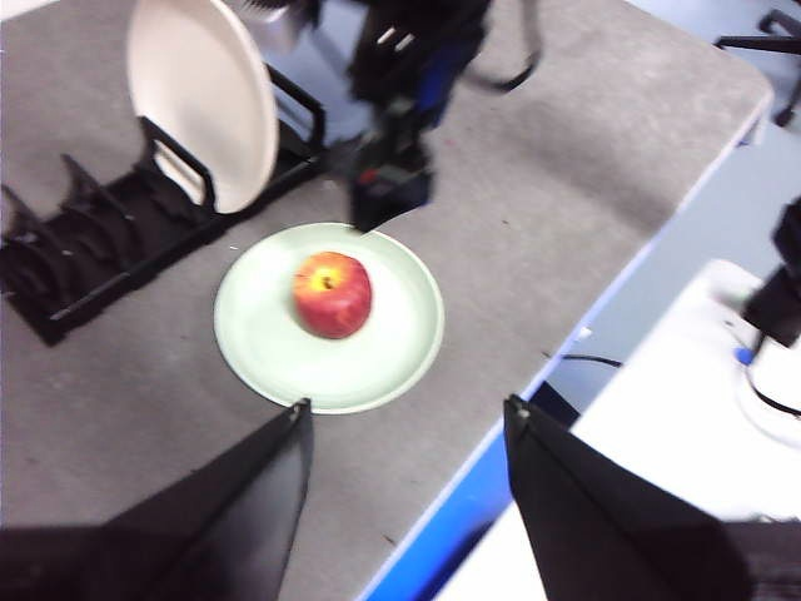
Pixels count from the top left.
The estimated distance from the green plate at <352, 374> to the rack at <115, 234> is 26 cm.
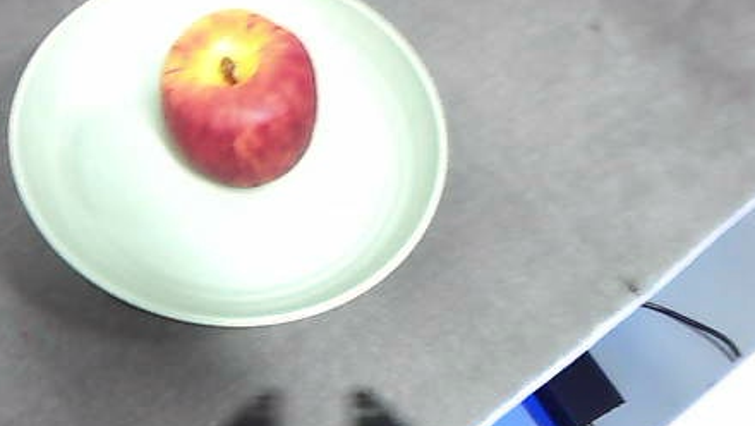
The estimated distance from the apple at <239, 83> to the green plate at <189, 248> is 8 cm.
